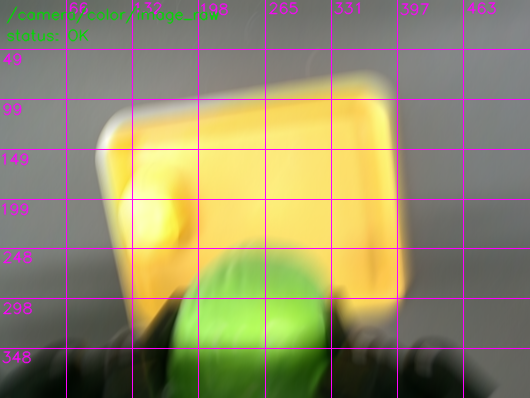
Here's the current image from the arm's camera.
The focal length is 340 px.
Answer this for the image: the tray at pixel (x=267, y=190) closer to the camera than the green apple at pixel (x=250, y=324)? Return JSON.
{"result": false}
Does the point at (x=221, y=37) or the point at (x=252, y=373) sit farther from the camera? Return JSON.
{"result": "point at (x=221, y=37)"}
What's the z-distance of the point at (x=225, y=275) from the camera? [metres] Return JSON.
{"result_m": 0.139}
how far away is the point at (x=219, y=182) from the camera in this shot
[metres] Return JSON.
{"result_m": 0.395}
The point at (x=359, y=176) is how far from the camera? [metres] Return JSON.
{"result_m": 0.386}
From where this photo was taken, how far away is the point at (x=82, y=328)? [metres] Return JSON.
{"result_m": 0.435}
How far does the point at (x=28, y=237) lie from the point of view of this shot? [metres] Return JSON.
{"result_m": 0.421}
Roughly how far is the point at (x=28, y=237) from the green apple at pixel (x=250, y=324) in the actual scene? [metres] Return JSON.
{"result_m": 0.422}
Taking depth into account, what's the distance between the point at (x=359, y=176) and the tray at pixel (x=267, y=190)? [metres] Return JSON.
{"result_m": 0.108}
